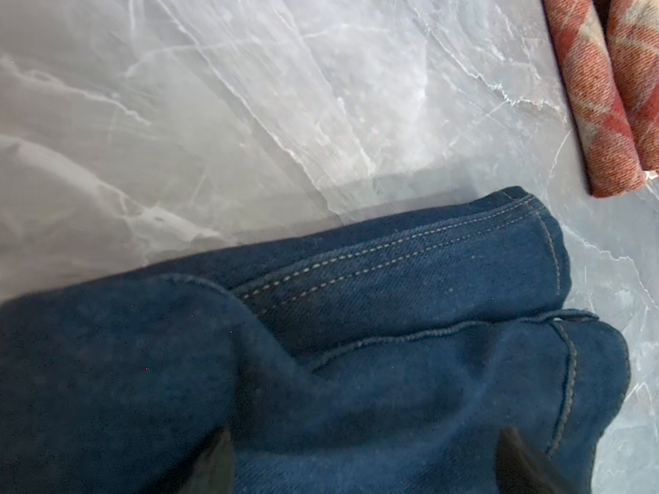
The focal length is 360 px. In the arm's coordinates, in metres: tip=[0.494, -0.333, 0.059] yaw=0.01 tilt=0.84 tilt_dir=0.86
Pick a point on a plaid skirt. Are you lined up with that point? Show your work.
Plaid skirt: at (627, 62)
Spot straight below the gripper: (293, 410)
Offset right in the image ≈ 0.241 m
Offset up in the image ≈ 0.195 m
Image right, in the arm's axes = (cos(yaw), sin(yaw)) = (cos(0.01), sin(0.01)) = (1.000, 0.010)
Image up, in the arm's axes = (-sin(yaw), cos(yaw)) = (-0.010, 1.000)
Move = offset right · image right + offset up · image up = 0.241 · (1.000, 0.010) + 0.195 · (-0.010, 1.000) = (0.239, 0.197) m
Target = tip + move = (0.494, -0.333) + (0.239, 0.197) = (0.733, -0.136) m
Distance to move = √(0.239² + 0.197²) = 0.310 m
Lined up (within 0.02 m)? 0.310 ≥ 0.02, so no
